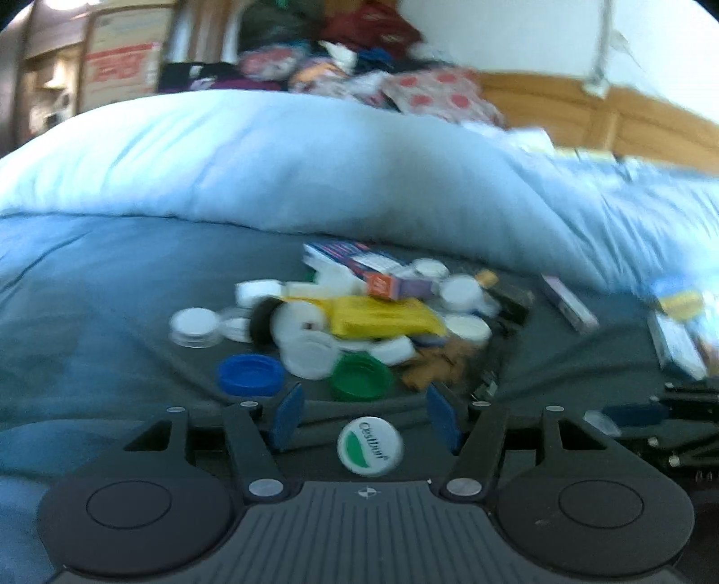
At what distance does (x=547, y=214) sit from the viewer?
0.433 m

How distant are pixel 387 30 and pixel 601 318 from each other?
169.2cm

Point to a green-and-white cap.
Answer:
(370,445)

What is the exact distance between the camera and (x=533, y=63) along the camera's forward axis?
36.85 inches

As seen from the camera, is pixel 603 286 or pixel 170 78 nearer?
pixel 603 286

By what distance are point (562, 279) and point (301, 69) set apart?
1.489 meters

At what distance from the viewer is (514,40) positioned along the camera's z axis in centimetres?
96.5

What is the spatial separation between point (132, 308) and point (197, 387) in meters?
0.120

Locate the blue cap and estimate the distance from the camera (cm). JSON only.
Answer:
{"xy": [250, 373], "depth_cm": 20.4}

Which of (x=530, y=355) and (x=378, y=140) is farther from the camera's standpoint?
(x=378, y=140)

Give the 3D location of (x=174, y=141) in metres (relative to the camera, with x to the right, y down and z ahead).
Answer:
(-0.279, -0.248, 0.395)

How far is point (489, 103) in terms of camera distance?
113.0 cm

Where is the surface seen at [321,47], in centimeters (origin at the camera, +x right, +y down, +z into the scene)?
(-20.1, -129.5, 128.5)

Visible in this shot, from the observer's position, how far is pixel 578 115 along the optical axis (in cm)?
82.3

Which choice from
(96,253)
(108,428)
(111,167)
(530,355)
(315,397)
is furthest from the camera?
(111,167)

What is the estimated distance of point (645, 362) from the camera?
0.923 ft

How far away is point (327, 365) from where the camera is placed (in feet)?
0.735

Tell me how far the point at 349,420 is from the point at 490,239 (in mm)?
352

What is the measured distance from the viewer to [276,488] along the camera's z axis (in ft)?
0.187
